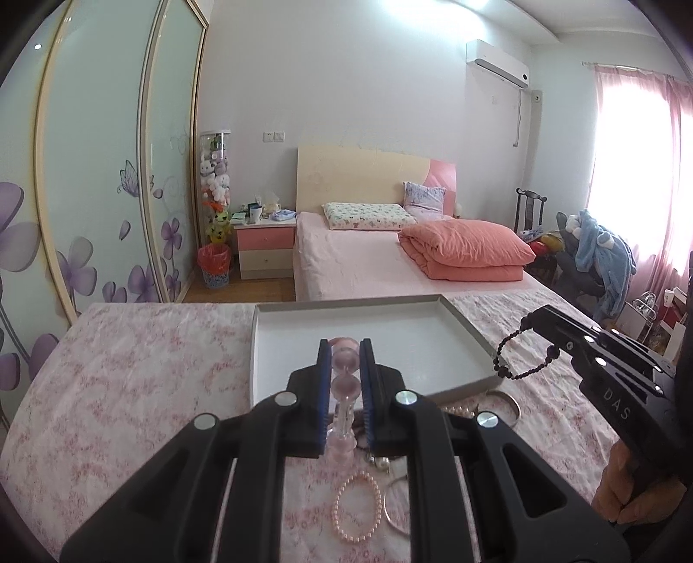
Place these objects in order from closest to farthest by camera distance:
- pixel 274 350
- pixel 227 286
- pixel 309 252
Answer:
pixel 274 350 < pixel 309 252 < pixel 227 286

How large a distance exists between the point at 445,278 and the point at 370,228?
2.458 ft

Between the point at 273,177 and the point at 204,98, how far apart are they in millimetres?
960

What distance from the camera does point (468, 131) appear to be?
2134 millimetres

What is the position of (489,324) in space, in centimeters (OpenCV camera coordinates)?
(26.9, 7.8, 44.1)

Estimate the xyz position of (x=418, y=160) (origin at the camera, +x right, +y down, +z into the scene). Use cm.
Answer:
(65.0, -108.4, 213.5)

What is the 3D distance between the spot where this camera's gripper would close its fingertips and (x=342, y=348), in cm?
0.9

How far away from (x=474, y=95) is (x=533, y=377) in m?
2.794

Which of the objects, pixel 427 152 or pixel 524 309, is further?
pixel 427 152

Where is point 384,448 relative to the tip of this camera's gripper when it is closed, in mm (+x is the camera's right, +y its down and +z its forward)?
(11, 9, -70)

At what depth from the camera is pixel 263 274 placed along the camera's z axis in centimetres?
200.1

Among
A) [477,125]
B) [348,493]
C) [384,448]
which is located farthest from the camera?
[477,125]

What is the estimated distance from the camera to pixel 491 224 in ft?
4.607

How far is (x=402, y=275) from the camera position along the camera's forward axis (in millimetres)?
1297

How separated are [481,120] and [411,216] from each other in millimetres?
1428

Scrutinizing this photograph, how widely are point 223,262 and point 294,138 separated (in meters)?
1.125

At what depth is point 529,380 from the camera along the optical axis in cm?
31.2

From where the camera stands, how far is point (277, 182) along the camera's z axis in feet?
6.694

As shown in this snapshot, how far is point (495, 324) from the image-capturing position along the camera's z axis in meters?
0.441

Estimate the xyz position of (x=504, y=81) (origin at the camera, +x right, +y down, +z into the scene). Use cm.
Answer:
(175.0, -222.1, 189.1)

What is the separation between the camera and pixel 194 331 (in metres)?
0.364

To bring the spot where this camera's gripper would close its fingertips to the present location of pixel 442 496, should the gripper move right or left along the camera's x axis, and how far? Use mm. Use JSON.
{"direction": "right", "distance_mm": 20}

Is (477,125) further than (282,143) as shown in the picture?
Yes

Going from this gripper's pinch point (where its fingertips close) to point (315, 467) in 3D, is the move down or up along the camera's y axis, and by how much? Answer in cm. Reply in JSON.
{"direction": "down", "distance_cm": 14.2}

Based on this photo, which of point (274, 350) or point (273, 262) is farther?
point (273, 262)

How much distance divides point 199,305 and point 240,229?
60.12 inches

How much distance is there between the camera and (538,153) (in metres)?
2.179
